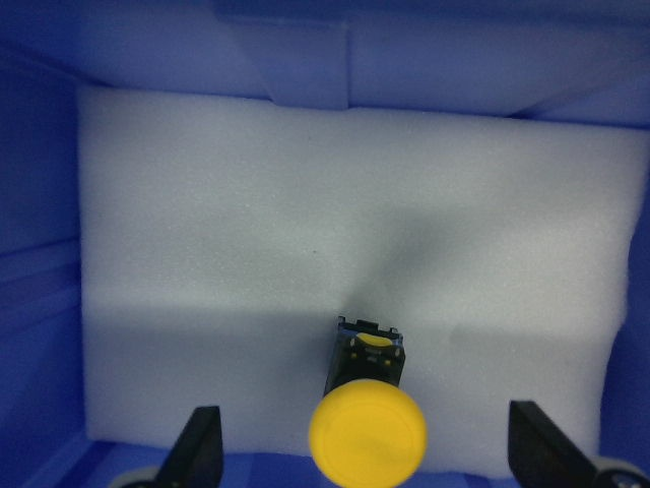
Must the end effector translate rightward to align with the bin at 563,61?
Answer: yes
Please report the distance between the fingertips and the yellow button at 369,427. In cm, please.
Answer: 1.1
